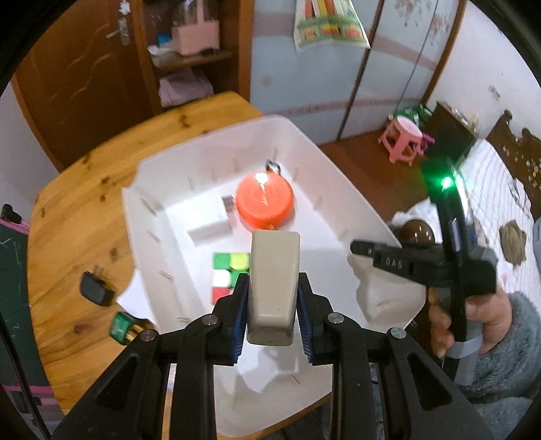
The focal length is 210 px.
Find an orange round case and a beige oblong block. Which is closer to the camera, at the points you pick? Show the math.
Orange round case: pixel (264, 200), depth ≈ 25.7 cm
Beige oblong block: pixel (274, 284), depth ≈ 9.9 cm
Depths: 9.9 < 25.7
Answer: beige oblong block
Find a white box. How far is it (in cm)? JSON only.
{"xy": [210, 223], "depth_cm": 24.8}
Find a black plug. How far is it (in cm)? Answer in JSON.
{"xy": [96, 288], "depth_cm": 19.8}
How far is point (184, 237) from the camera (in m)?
0.269
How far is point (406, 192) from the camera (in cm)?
126.1
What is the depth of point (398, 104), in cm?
138.5
